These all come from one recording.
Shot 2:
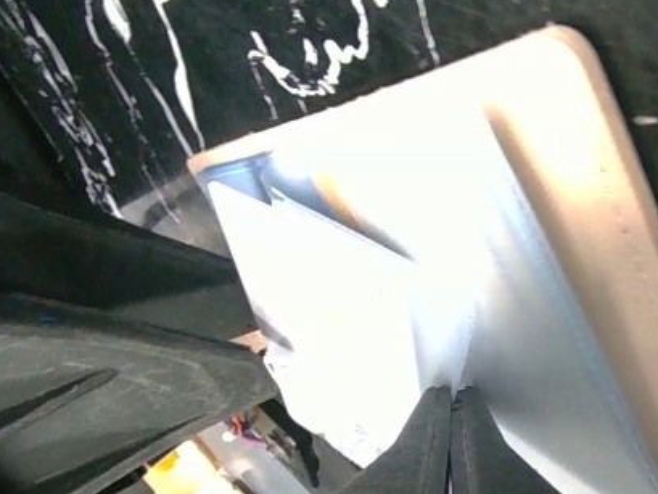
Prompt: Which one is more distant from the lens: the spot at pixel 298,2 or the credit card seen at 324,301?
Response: credit card seen at 324,301

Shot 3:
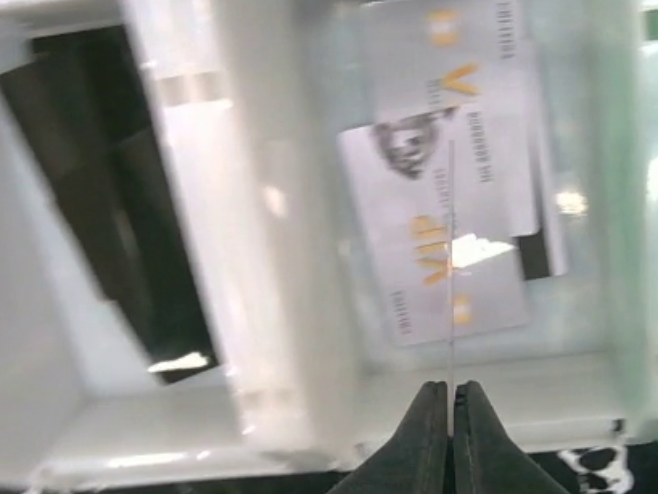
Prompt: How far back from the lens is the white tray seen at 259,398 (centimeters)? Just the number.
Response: 20.8

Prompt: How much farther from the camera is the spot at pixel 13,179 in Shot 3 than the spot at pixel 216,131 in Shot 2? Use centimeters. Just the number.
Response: 9.7

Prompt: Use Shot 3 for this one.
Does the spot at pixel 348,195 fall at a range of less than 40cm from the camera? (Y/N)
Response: Y

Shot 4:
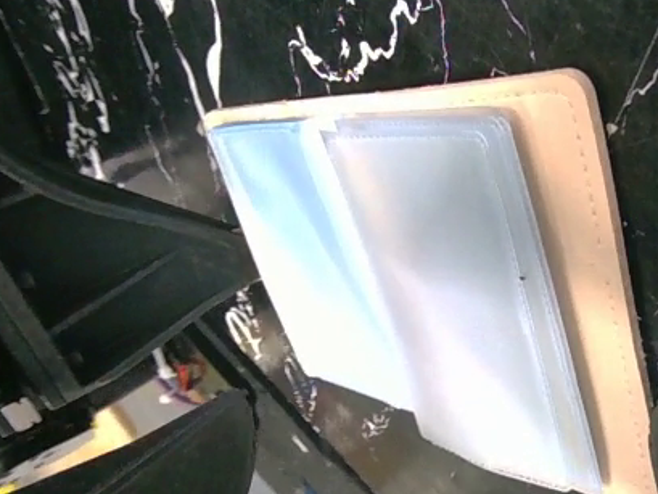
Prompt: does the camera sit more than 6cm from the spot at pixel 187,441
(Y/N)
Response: Y

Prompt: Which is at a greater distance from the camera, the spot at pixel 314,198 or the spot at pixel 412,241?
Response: spot at pixel 314,198

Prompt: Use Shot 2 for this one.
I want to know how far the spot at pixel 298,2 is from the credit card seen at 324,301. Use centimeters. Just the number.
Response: 6.4

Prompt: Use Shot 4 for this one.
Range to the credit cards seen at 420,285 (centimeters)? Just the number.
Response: 17.6

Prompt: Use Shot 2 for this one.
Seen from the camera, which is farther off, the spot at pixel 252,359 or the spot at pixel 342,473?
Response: spot at pixel 342,473

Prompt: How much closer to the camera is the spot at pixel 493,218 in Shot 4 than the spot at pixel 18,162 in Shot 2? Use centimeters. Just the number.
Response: 26.8

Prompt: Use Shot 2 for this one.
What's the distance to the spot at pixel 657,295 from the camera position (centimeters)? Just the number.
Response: 8.4

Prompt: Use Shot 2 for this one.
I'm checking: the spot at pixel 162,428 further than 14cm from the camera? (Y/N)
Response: Y

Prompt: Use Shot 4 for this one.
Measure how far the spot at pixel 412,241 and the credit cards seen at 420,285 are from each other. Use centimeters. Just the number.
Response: 1.2

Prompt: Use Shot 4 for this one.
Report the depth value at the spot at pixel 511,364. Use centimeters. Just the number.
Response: 16.0

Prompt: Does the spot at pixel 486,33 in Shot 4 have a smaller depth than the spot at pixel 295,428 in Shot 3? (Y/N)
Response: Y

